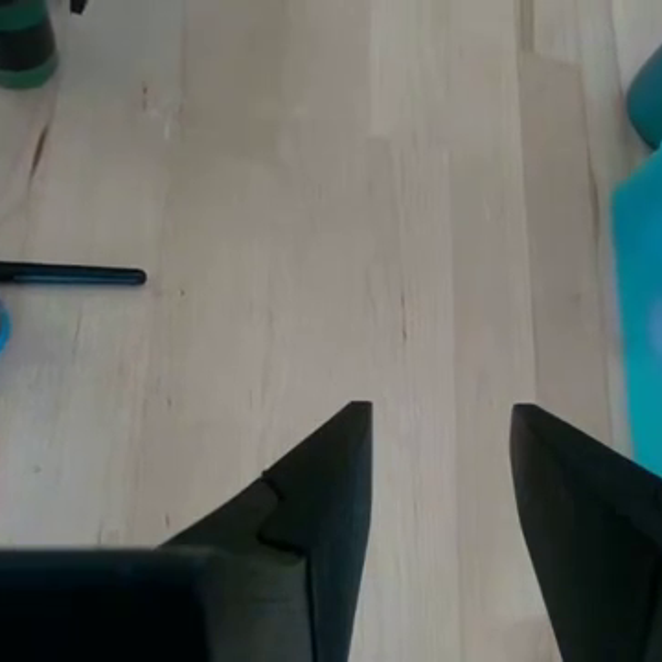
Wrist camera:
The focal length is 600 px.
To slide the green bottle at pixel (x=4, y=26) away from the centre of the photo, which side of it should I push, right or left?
Right

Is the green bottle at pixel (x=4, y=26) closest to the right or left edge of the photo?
Left

